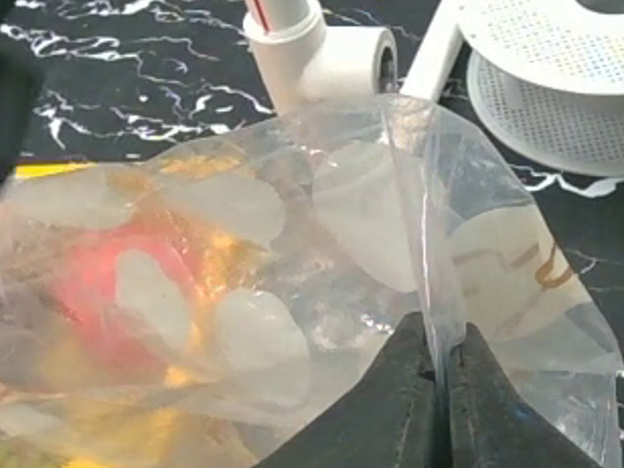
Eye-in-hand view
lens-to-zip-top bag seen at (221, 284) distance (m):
0.19
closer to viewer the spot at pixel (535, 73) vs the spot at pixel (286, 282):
spot at pixel (286, 282)
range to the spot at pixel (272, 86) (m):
0.40
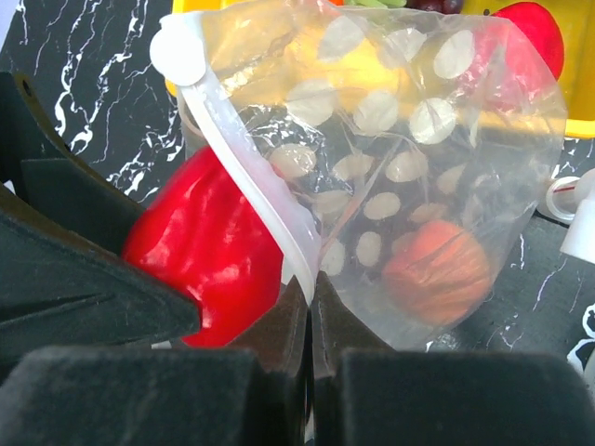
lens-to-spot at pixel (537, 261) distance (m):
0.35
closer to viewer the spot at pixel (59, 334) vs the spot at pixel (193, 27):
spot at pixel (193, 27)
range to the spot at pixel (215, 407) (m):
0.03
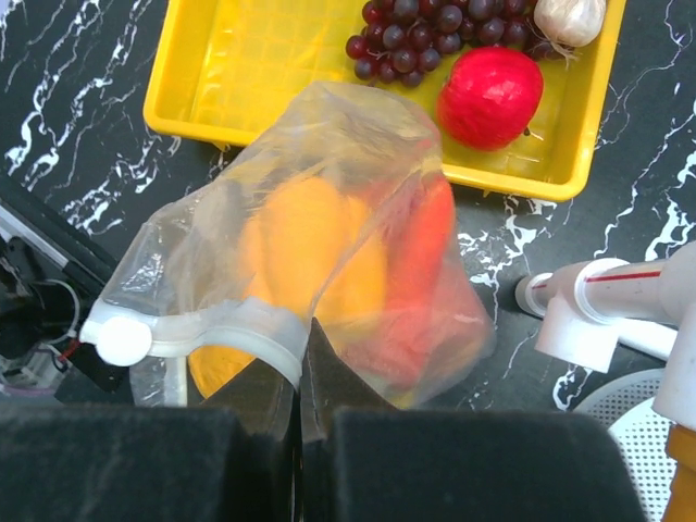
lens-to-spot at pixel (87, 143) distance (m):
0.48
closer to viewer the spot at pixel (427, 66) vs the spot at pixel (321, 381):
spot at pixel (321, 381)
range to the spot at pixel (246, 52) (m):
0.47
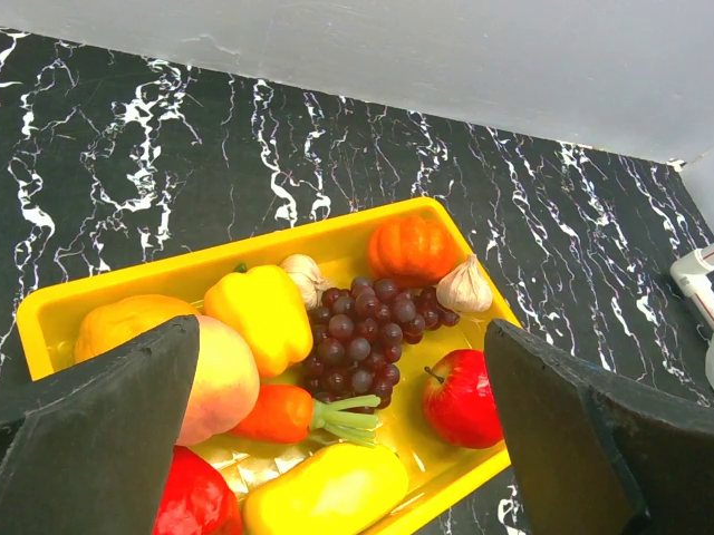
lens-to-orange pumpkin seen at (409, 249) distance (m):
0.43
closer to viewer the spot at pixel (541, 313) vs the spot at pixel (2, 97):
spot at pixel (2, 97)
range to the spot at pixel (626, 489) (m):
0.07
